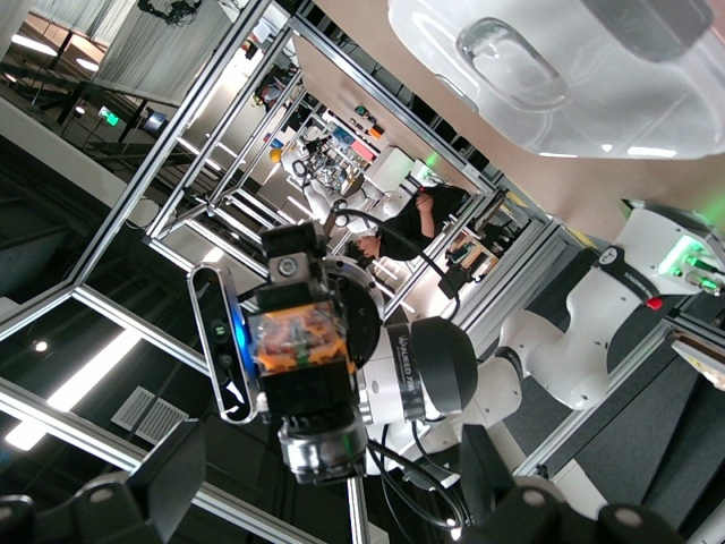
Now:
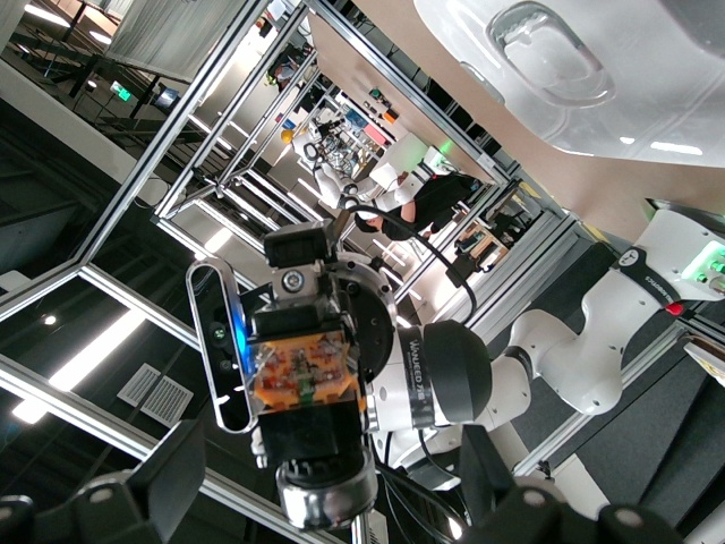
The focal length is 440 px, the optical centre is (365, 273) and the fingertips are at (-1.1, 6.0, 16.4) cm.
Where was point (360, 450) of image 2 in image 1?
[351, 408]
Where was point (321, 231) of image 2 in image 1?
[310, 225]
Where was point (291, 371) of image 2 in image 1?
[289, 338]
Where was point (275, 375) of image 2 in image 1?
[276, 342]
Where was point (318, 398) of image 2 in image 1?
[313, 360]
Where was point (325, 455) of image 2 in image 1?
[321, 409]
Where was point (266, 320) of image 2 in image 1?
[266, 295]
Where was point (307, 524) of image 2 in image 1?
[307, 469]
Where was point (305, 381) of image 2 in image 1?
[301, 346]
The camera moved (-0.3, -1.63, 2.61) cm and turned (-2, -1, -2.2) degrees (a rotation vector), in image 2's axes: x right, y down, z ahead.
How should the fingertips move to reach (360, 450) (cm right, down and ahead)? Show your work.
Same point in image 1: (351, 408)
Lens distortion: small
Without the rotation = (351, 408) rotated by (2, 1, 2.2) degrees = (354, 391)
Shift in y = 391 - 450 = -59 px
Pixels from centre = 391 - 273 = 118 px
Depth = (focal length * move down - pixels from centre * move ahead) / shift = (440 * (-1.63) - 118 * 2.61) / (-59) = (-717.2 - 307.98) / (-59) = -1025.18 / (-59) = 17.4 cm
Right of the camera = (x - centre x) * depth / focal length = (360 - 365) * 17.4 / 440 = -0.2 cm
Down from the camera = (y - centre y) * depth / focal length = (450 - 273) * 17.4 / 440 = 7.0 cm
Offset = (right, down, depth) - fingertips = (-0.2, 7.0, 17.4) - (-1.1, 6.0, 16.4) = (0.9, 1.0, 1.0) cm
Between the fingers? maybe
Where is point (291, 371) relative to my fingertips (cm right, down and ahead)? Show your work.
Same point in image 1: (289, 338)
Lens distortion: small
Without the rotation = (289, 338) rotated by (2, 1, 2.2) degrees = (295, 319)
Shift in y = 319 - 371 = -52 px
Pixels from centre = 319 - 273 = 46 px
Depth = (focal length * move down - pixels from centre * move ahead) / shift = (440 * (-1.63) - 46 * 2.61) / (-52) = (-717.2 - 120.06) / (-52) = -837.26 / (-52) = 16.1 cm
Right of the camera = (x - centre x) * depth / focal length = (291 - 365) * 16.1 / 440 = -2.7 cm
Down from the camera = (y - centre y) * depth / focal length = (371 - 273) * 16.1 / 440 = 3.6 cm
Offset = (right, down, depth) - fingertips = (-2.7, 3.6, 16.1) - (-1.1, 6.0, 16.4) = (-1.6, -2.4, -0.3) cm
Between the fingers? no
